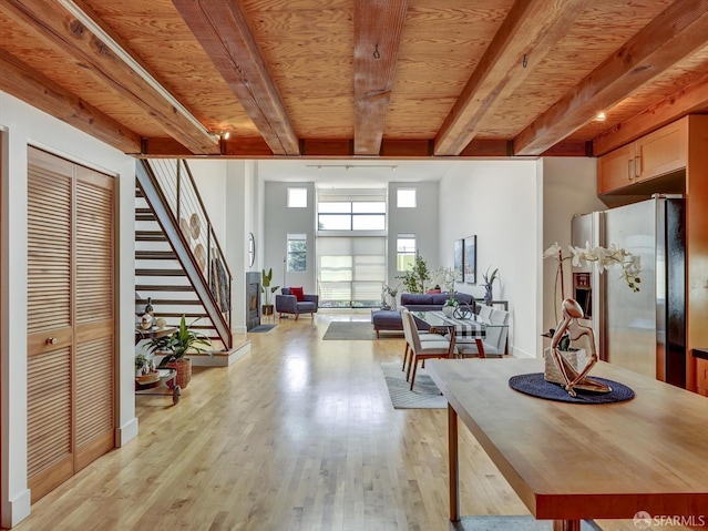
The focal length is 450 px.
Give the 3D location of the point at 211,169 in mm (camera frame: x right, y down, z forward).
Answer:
(-2609, -1760, 8263)

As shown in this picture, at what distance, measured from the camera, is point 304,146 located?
11.5 feet

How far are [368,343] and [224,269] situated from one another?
2743mm

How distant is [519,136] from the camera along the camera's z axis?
11.0ft

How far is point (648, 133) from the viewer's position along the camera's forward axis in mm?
3471

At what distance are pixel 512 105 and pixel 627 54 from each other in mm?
781

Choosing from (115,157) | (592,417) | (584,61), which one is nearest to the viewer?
(592,417)

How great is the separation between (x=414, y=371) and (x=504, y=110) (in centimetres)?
282

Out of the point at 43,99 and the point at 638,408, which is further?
the point at 43,99

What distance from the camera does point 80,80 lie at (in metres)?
2.39

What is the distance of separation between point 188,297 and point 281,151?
14.8 ft

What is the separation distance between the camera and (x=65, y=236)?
278 cm

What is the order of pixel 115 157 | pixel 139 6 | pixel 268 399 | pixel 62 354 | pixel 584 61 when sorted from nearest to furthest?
pixel 139 6
pixel 584 61
pixel 62 354
pixel 115 157
pixel 268 399

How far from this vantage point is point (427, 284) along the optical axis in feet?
42.0

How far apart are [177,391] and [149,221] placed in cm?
178

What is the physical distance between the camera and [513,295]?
667 cm

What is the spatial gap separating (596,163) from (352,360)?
12.7ft

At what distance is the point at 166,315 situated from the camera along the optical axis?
19.7 feet

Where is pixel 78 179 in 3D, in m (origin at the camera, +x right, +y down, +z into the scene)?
(-1.76, -0.55, 2.89)

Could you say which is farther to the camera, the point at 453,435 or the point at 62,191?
the point at 62,191

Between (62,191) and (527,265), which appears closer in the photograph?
(62,191)

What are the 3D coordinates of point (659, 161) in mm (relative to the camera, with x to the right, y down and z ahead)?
(2299, -783, 3405)

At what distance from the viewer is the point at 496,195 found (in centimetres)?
739
